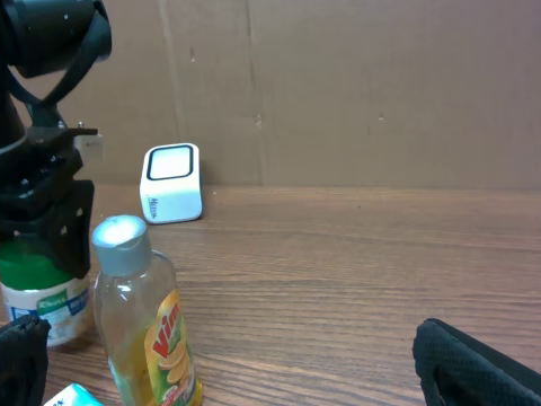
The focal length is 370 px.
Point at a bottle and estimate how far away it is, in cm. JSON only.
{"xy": [139, 316], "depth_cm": 21.4}
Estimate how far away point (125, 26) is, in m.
0.604
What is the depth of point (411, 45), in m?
0.500
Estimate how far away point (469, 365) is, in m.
0.073
